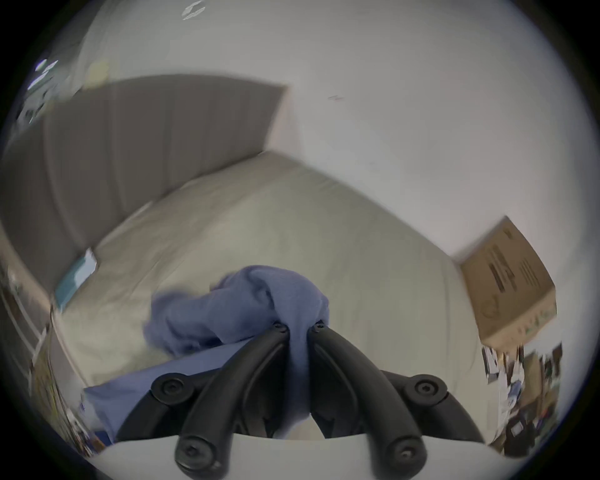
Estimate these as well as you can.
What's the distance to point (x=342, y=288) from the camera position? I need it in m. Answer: 0.448
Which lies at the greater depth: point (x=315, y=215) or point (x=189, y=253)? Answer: point (x=315, y=215)
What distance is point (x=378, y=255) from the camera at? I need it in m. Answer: 0.609
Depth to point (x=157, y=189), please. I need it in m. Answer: 0.398
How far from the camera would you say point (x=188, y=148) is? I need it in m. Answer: 0.430
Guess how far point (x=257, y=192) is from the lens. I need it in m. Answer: 0.616
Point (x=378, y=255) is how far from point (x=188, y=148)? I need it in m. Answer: 0.738
